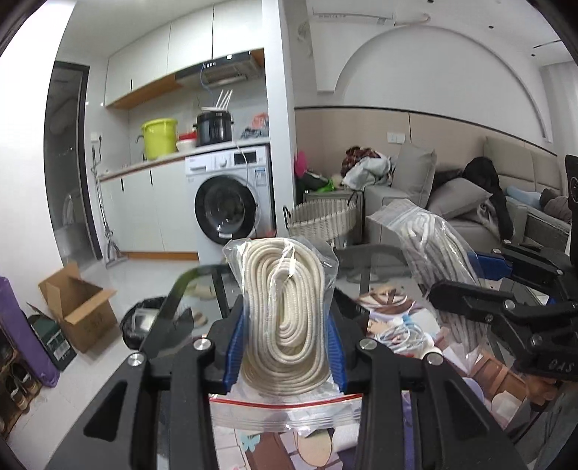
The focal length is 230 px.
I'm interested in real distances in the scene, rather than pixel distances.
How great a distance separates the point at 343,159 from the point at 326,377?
1.959m

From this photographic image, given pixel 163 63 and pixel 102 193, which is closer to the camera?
pixel 163 63

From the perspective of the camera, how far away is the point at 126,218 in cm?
172.8

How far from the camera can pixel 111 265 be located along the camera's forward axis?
66.69 inches

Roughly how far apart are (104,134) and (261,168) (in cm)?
184.9

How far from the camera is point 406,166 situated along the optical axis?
1.327 meters

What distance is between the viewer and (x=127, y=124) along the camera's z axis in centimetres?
191.1

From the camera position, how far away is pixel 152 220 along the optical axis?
5.574ft

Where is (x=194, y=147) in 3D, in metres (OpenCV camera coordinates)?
(-0.695, -0.655, 1.510)

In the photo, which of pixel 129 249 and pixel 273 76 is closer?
pixel 273 76

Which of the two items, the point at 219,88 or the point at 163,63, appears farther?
the point at 219,88

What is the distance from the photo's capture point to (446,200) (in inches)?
48.37

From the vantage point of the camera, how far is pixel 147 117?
6.221 feet

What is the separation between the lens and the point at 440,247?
10.1 cm

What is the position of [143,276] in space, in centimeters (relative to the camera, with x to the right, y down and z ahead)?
(-114.4, 31.7, 151.6)

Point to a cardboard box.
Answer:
(79,310)

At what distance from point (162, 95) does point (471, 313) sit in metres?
2.691

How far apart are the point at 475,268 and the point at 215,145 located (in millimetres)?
1573
